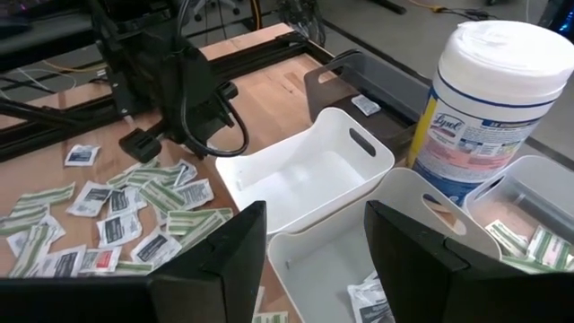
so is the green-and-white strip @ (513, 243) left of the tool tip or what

no

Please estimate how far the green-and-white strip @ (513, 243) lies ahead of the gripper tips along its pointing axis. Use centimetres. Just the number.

19.0

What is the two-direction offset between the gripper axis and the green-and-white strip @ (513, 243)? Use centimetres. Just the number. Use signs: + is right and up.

25.1, -15.6

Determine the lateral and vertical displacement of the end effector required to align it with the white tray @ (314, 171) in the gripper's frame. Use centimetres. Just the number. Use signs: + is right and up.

2.2, -11.5

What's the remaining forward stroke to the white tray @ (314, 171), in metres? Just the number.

0.313

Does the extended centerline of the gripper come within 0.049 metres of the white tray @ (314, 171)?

no

